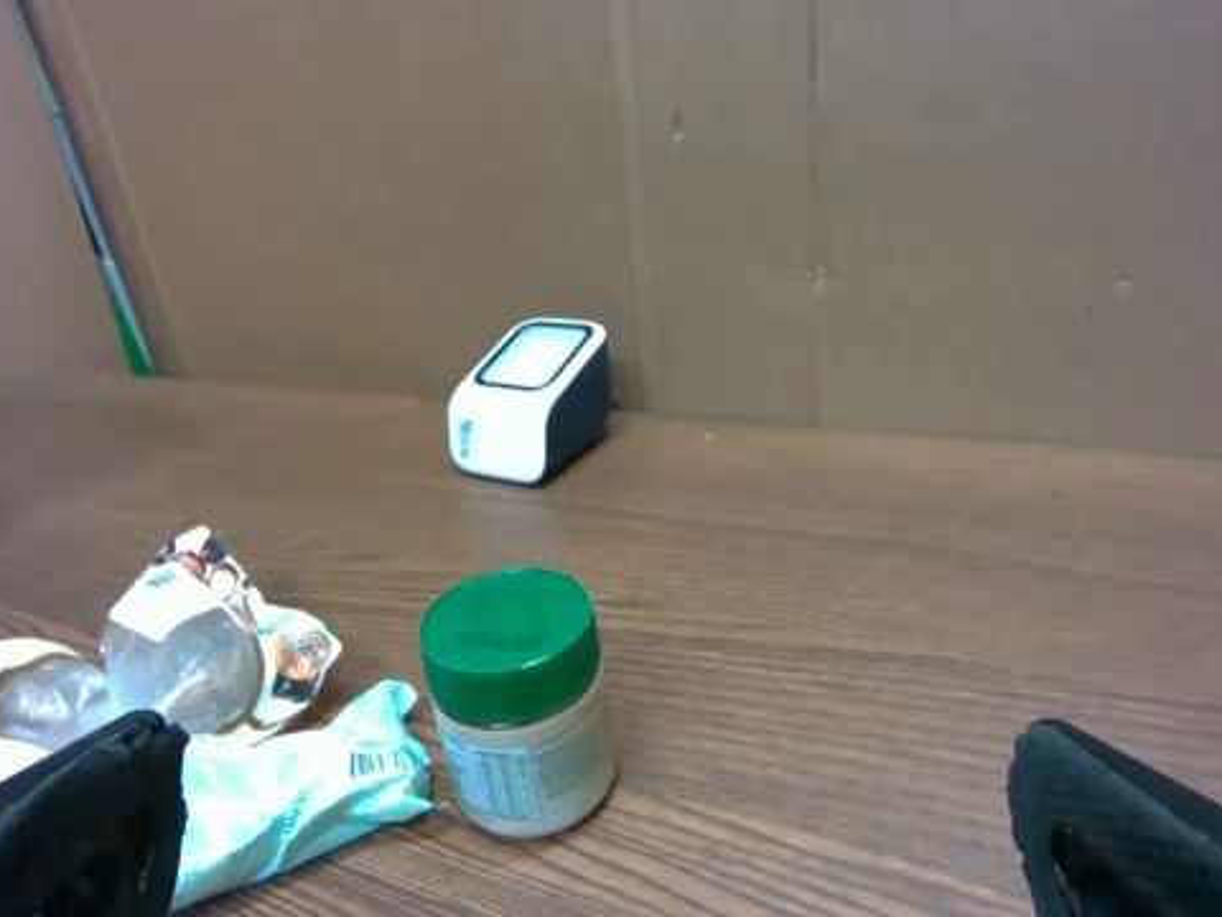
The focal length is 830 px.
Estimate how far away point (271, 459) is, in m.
0.703
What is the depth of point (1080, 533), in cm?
47.0
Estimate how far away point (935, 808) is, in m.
0.311
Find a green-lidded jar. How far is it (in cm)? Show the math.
Pixel: (507, 627)
Endpoints: (498, 570), (542, 834)
Span in pixels = √((542 − 498)² + (834 − 570)²) = 268 px
Real span ≈ 10.1 cm
Depth = focal length × real span ÷ span in pixels = 830 × 10.1 ÷ 268 = 31.3 cm
